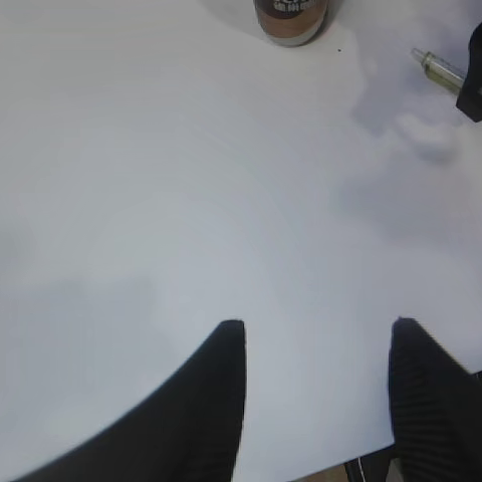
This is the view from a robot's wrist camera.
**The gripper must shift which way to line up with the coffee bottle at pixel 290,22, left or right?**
left

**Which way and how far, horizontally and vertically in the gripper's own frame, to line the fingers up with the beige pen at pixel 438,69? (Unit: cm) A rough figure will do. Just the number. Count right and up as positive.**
9, 5

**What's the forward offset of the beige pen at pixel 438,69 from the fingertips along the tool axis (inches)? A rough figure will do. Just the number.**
11

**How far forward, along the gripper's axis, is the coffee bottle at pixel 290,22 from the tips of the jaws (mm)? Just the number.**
275

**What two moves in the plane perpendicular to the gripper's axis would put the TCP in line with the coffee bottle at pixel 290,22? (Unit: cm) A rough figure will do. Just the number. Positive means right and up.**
-2, 8

